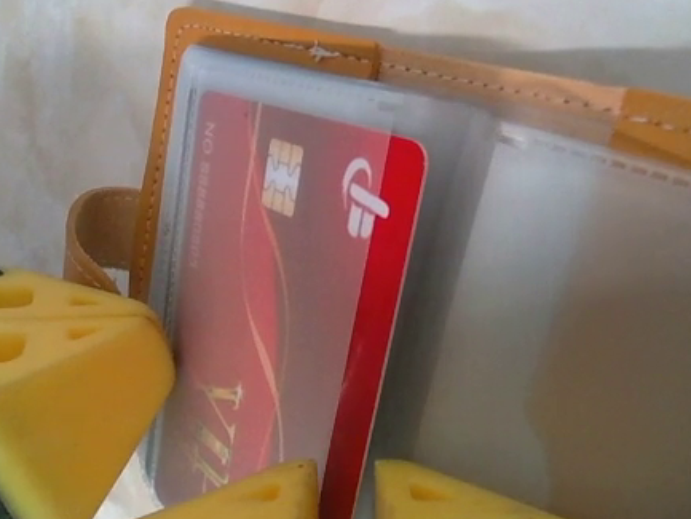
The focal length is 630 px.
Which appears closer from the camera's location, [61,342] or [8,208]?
[61,342]

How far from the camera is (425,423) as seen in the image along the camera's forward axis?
0.305ft

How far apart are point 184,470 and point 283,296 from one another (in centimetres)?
4.9

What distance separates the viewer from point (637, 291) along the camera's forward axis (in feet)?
0.236

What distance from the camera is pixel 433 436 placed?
0.303 ft

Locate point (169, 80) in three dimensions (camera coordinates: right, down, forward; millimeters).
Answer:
(-37, -38, 132)

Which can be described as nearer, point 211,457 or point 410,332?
point 410,332

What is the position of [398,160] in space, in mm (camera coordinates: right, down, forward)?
(7, -13, 80)

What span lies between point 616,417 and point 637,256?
0.020m

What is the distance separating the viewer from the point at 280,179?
9.7 cm

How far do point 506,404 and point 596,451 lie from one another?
12 millimetres

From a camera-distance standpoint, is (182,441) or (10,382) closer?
(10,382)

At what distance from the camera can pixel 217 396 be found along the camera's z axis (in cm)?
11.4

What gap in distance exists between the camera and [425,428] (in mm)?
93

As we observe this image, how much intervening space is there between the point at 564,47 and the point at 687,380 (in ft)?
0.147

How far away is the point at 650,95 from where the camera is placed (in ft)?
0.230

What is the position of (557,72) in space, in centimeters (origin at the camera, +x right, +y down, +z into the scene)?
(2.9, -2.5, 8.4)

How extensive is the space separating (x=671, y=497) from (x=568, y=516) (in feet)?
0.043

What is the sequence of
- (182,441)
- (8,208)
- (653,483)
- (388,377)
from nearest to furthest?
1. (653,483)
2. (388,377)
3. (182,441)
4. (8,208)

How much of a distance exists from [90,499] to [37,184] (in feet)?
0.393

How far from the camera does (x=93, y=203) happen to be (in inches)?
5.61

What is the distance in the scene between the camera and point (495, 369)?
0.084 meters

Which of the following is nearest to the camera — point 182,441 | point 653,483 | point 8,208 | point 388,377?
point 653,483
